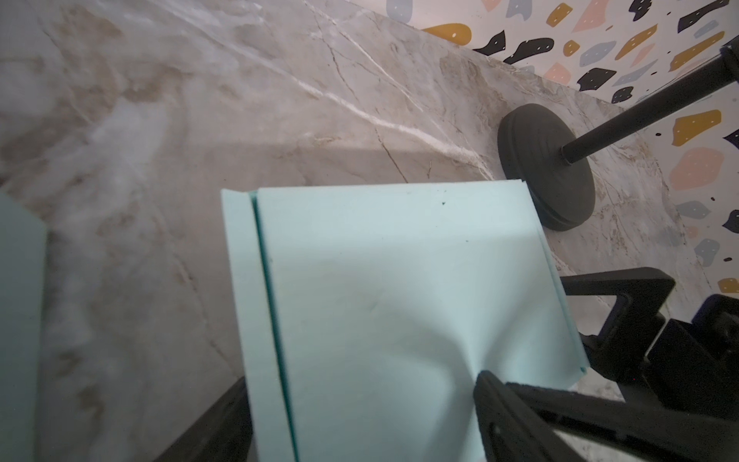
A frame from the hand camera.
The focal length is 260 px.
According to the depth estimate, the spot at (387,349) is 9.2 centimetres from the camera.
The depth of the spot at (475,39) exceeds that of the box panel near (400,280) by 17.5 centimetres.
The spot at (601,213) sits 27.4 centimetres from the camera.
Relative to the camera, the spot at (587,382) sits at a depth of 19.3 centimetres.
